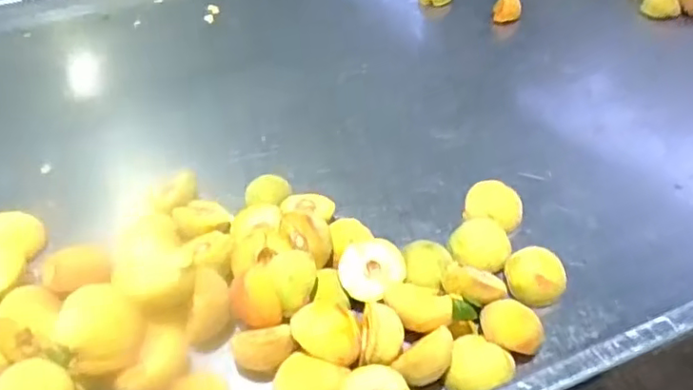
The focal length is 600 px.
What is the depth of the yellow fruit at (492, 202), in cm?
63.9
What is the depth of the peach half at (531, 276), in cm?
56.6
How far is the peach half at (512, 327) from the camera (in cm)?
52.2
